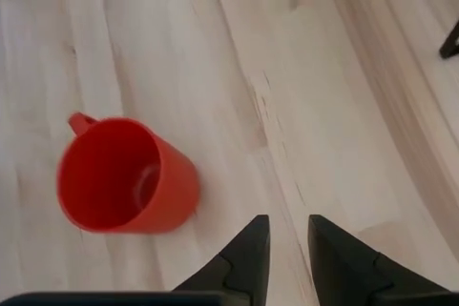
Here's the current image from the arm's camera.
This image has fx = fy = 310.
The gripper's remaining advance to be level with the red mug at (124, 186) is 0.17 metres.
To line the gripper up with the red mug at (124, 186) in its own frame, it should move 0.14 metres to the left and 0.06 metres down.
